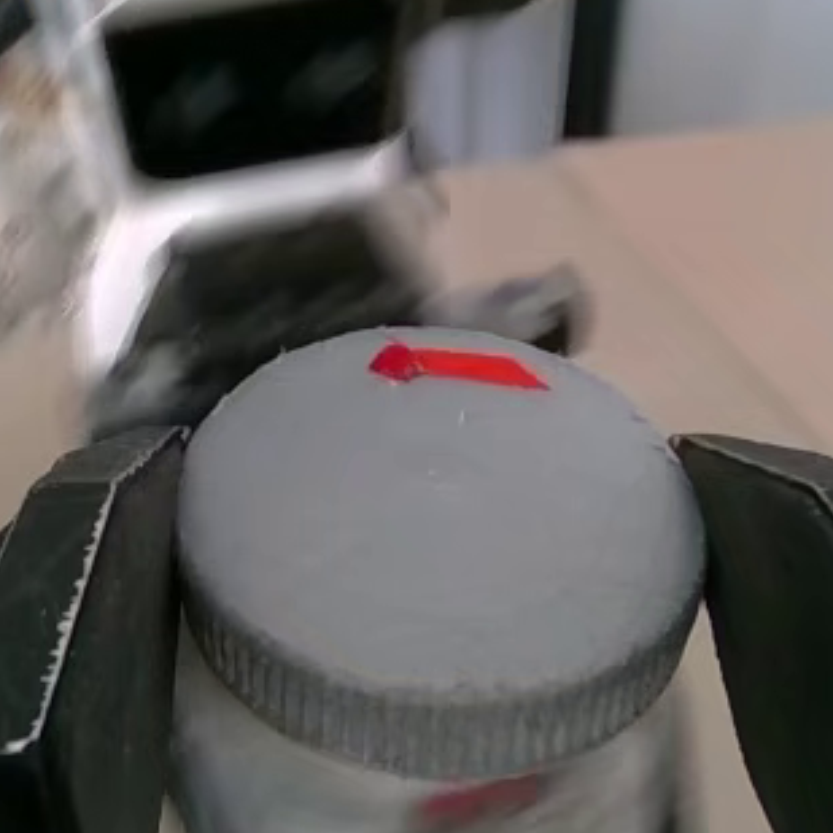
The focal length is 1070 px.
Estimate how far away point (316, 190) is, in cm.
16.1
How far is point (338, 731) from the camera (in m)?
0.080
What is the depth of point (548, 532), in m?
0.089
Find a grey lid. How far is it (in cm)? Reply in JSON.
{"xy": [446, 572], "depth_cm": 8.6}
